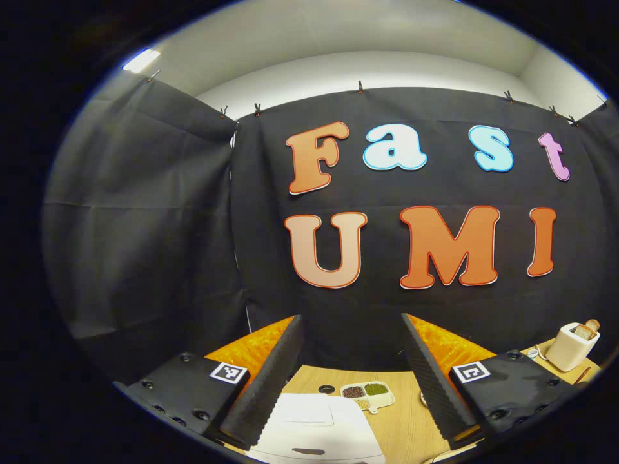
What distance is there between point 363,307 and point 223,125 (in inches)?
47.91

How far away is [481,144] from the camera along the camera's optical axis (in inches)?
20.18

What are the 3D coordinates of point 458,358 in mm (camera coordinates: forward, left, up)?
(58, -64, -67)

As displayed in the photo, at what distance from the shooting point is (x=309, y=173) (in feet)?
2.710

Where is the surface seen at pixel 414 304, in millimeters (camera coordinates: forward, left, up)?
(588, -344, -282)

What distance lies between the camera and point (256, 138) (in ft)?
3.140

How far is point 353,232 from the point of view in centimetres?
72.3

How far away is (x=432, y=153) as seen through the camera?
600 millimetres

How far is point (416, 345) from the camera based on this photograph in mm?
86

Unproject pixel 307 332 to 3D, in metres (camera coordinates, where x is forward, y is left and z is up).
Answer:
(0.778, 0.024, -0.482)

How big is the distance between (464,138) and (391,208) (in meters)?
0.452

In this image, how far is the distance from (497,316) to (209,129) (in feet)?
5.101

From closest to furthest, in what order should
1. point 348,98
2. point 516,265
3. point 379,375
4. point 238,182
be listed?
point 516,265, point 379,375, point 348,98, point 238,182

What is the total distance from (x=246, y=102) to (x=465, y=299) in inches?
63.82

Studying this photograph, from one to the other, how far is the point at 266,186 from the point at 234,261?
428 mm

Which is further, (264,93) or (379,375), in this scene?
(264,93)

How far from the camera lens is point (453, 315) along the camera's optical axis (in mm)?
514

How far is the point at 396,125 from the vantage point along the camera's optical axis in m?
0.666

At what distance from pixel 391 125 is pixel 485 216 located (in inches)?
20.99

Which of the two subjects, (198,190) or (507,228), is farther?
(198,190)

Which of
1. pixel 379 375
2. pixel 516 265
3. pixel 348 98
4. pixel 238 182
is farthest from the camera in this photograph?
pixel 238 182

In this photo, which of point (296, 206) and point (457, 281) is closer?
point (457, 281)

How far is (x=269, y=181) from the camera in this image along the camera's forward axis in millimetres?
937
